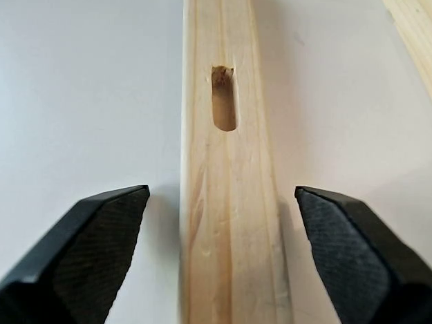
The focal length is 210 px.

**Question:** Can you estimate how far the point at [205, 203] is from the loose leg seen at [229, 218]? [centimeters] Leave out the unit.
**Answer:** 1.1

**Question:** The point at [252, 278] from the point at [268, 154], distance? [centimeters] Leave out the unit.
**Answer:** 4.9

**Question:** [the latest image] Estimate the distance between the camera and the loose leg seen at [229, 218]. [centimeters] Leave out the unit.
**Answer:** 8.2

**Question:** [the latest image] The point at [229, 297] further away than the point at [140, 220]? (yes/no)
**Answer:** no

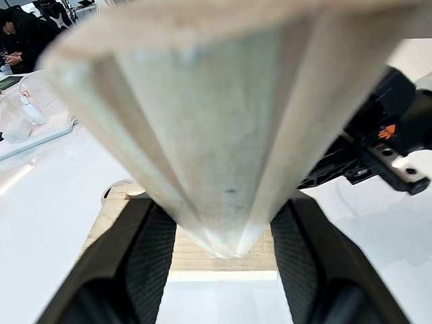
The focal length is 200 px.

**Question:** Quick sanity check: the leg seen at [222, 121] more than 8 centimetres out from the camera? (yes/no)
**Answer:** no

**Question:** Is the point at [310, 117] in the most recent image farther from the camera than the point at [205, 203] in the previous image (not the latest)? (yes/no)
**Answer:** no

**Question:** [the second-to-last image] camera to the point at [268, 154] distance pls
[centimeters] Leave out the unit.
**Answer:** 9.0

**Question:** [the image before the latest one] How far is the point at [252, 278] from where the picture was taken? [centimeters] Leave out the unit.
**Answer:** 7.2

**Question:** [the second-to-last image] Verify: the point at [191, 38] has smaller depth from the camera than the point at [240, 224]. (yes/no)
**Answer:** no

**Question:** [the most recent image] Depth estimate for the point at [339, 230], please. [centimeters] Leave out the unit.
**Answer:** 6.2

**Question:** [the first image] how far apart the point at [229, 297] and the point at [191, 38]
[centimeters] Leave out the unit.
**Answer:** 11.7

